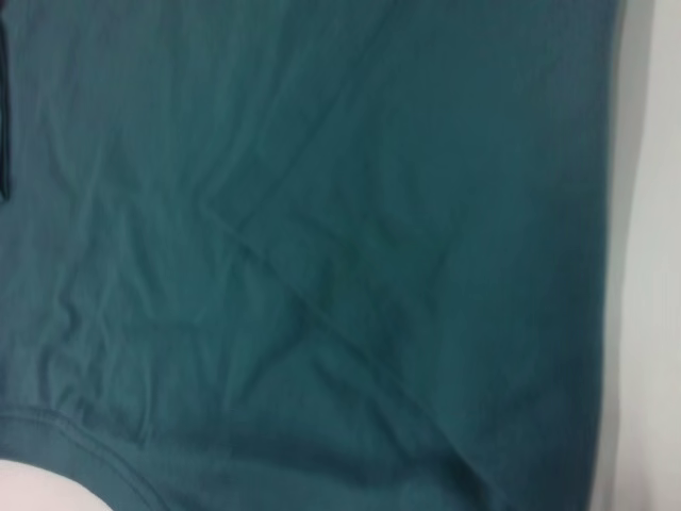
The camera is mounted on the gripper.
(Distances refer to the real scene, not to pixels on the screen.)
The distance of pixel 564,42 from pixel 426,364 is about 12.0 cm.
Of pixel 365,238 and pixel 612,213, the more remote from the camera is pixel 365,238.
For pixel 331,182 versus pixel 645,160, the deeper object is pixel 331,182.
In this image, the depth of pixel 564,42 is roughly 22.0 cm.
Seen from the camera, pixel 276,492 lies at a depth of 25.1 cm.
